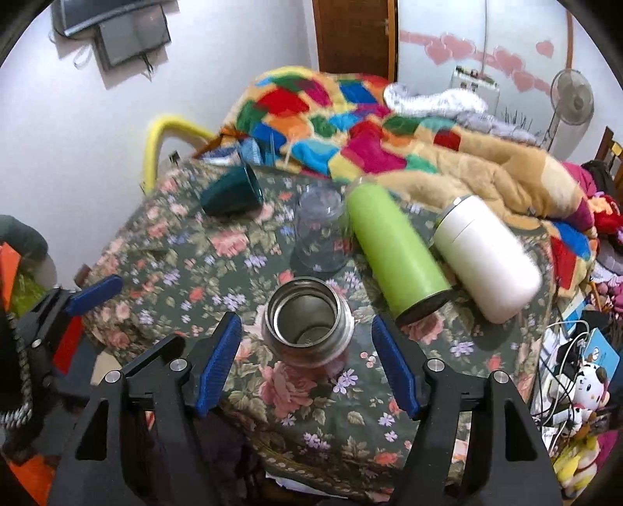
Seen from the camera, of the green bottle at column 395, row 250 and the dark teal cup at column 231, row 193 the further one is the dark teal cup.
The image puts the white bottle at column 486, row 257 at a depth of 19.5 cm.
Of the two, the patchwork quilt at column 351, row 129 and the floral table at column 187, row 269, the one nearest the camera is the floral table.
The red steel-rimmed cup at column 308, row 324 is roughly 5.8 cm across.
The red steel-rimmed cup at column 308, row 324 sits 15.7 cm from the camera.
